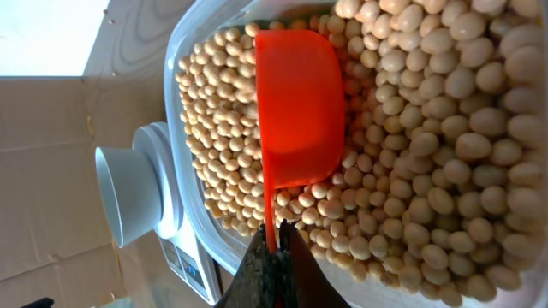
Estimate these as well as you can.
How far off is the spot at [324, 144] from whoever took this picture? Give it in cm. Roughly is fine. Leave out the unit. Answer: 9
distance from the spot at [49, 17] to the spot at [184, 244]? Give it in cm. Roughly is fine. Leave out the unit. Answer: 52
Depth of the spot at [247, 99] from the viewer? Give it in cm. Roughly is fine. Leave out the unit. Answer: 12
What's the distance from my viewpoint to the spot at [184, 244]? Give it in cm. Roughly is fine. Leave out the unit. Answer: 33
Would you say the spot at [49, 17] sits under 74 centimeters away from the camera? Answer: yes
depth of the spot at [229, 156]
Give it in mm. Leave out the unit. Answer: 129
